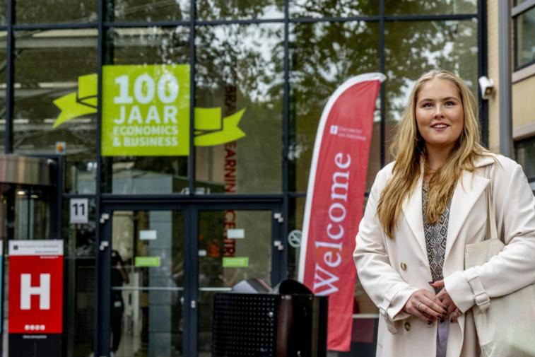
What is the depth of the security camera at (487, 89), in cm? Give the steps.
Edge pixels: (484, 75), (488, 99)
Real size ~ 33.6 cm
Apparent size = sqrt((488 - 484)**2 + (99 - 75)**2) = 24 px
Focal length ~ 1020 px
Depth = focal length * real size / apparent size = 1020 * 33.6 / 24 = 1428.0 cm
